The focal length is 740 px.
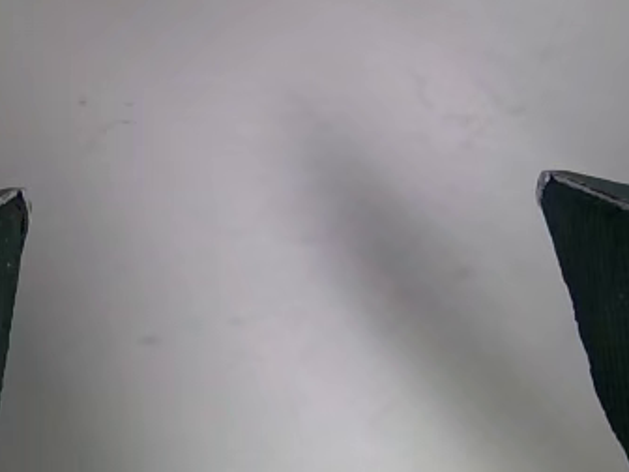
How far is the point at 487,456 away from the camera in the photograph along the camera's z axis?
0.174 m

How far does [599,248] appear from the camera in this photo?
92 millimetres

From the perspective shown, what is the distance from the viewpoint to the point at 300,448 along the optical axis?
178 millimetres

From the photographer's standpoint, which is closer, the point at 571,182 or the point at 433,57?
the point at 571,182

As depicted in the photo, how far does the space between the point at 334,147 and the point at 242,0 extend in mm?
57

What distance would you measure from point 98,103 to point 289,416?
10.4 cm

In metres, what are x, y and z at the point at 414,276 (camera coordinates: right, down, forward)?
(0.024, 0.009, 0.190)

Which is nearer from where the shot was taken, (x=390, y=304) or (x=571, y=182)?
(x=571, y=182)

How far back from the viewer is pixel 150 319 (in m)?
0.190

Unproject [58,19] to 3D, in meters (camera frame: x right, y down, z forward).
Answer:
(-0.081, -0.068, 0.221)

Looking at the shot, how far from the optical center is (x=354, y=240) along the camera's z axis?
7.65 inches

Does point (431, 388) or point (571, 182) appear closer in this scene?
point (571, 182)

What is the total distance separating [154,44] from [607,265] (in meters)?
0.162

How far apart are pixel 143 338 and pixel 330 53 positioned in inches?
3.76

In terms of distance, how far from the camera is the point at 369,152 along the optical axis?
0.663 ft

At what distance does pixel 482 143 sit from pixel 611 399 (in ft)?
0.390

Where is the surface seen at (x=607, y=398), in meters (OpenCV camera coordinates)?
(0.033, 0.018, 0.092)

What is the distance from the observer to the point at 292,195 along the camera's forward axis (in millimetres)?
199

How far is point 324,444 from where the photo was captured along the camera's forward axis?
0.178 m

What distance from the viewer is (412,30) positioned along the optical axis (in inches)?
8.40

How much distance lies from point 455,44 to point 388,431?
0.107 metres
